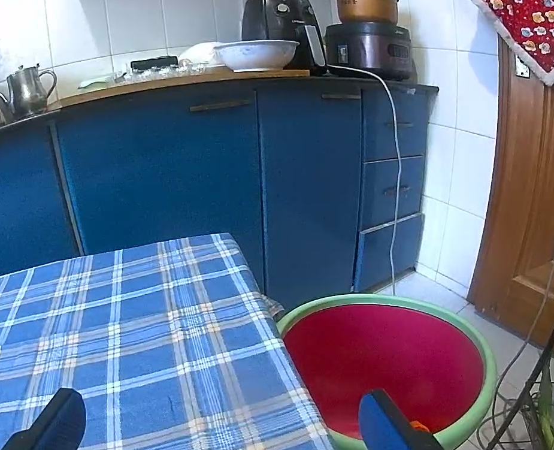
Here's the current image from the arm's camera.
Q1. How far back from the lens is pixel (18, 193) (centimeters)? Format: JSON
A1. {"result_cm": 59.6}

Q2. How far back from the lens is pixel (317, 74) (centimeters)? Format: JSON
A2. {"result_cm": 102.2}

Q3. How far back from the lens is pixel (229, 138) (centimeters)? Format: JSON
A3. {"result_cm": 84.9}

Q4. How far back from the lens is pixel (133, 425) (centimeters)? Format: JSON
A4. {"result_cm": 24.4}

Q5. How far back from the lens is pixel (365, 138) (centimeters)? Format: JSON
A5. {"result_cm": 112.7}

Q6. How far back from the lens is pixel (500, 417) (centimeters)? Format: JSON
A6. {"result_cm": 80.6}

